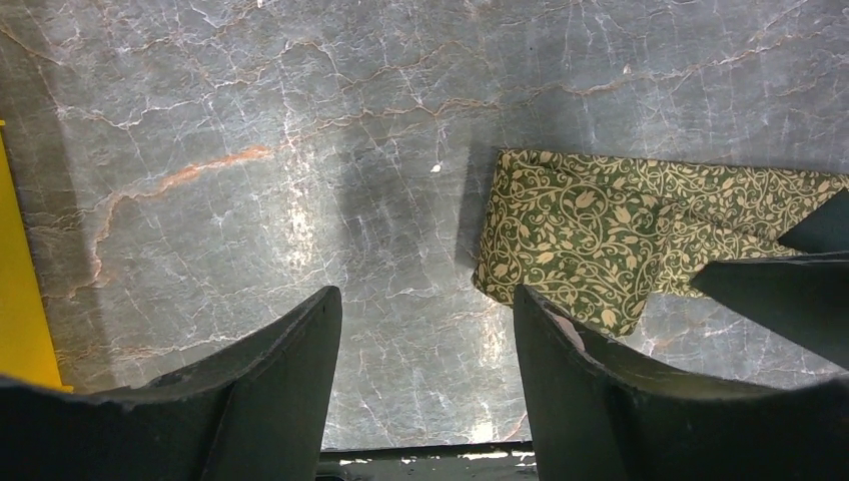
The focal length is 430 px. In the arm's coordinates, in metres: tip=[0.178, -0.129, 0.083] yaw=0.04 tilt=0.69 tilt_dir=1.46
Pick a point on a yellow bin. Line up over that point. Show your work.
Yellow bin: pixel (27, 356)
Spot straight below the gripper: (409, 249)
Error right in the image: about -0.175 m
Error up in the image: about -0.039 m
Image right, in the arm's axes = (cos(yaw), sin(yaw)) = (cos(0.04), sin(0.04)) = (0.999, 0.040)
Image up, in the arm's axes = (-sin(yaw), cos(yaw)) = (-0.040, 0.999)
Move = error right * image right + error up * image up = -0.175 * (0.999, 0.040) + (-0.039) * (-0.040, 0.999) = (-0.173, -0.046) m
Target = tip + move = (0.178, -0.129) + (-0.173, -0.046) = (0.005, -0.175) m
Length of the move = sqrt((-0.173)^2 + (-0.046)^2) = 0.179 m
Lined up to begin with (within 0.02 m)? 0.179 >= 0.02, so no
